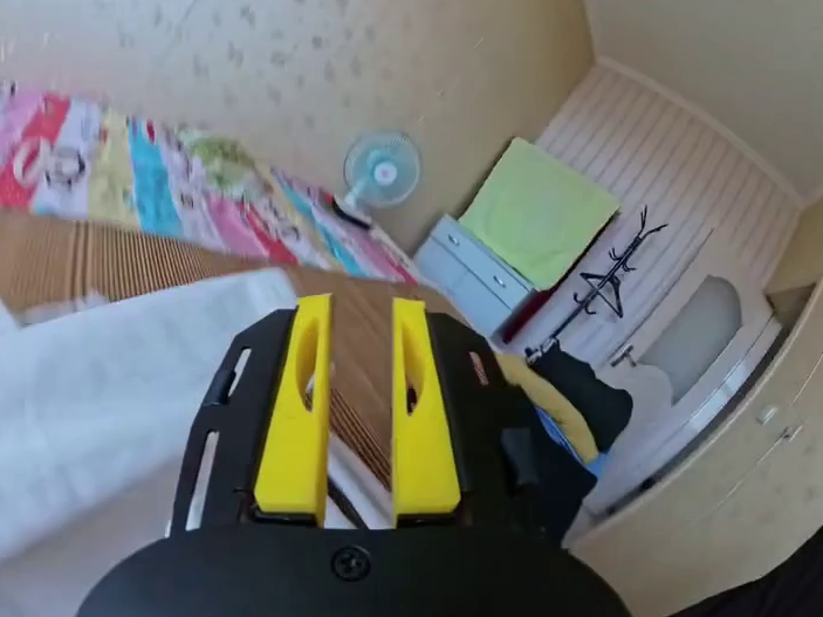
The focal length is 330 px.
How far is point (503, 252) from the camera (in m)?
2.33
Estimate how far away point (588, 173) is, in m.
2.26
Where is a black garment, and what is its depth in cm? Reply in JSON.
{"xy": [605, 410], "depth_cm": 61.1}
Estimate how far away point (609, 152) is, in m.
2.16
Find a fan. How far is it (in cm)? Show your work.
Location: (383, 168)
Opposite edges: (344, 168), (413, 189)
Apparent size = √((413 - 344)² + (189 - 168)²) = 72 px
Actual size ≈ 35.0 cm
Depth = focal length × actual size / apparent size = 330 × 35.0 / 72 = 160.4 cm
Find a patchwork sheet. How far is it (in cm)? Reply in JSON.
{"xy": [211, 207], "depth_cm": 86.5}
